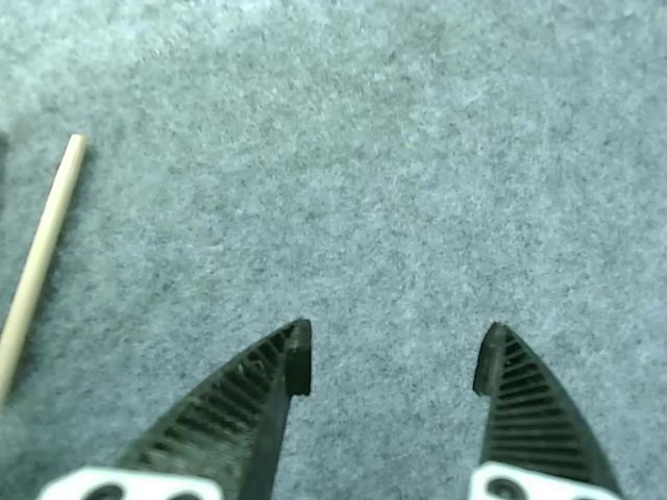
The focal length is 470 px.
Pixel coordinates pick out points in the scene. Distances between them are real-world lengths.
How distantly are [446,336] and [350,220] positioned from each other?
5.2 cm

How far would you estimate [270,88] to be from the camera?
17.1 cm

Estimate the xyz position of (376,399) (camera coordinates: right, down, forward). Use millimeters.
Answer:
(11, 47, 150)

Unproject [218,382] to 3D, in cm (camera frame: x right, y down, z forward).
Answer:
(-2.6, 2.8, 10.0)

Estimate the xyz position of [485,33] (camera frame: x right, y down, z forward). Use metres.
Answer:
(0.059, -0.089, 0.193)

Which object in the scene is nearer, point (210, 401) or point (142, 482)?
point (142, 482)

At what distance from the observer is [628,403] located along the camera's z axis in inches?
6.43

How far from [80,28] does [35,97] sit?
3.0 centimetres

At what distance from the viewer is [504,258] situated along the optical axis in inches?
6.70

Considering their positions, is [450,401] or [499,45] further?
[499,45]

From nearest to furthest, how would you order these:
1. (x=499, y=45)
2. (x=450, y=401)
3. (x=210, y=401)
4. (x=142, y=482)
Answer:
(x=142, y=482) → (x=210, y=401) → (x=450, y=401) → (x=499, y=45)

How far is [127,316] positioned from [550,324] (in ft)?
0.463

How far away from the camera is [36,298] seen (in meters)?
0.139

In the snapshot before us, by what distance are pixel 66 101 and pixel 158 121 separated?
0.031 m

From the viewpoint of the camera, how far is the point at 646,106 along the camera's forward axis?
197 millimetres

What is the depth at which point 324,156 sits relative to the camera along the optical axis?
0.168 meters

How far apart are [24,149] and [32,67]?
30 millimetres

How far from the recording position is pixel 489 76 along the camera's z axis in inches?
7.41

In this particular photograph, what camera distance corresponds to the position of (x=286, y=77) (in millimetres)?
173

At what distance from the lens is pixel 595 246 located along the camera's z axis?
0.580 feet

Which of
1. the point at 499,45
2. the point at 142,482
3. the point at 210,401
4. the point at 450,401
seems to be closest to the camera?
the point at 142,482

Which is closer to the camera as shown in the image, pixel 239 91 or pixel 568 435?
pixel 568 435

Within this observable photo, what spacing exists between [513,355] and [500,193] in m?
0.082
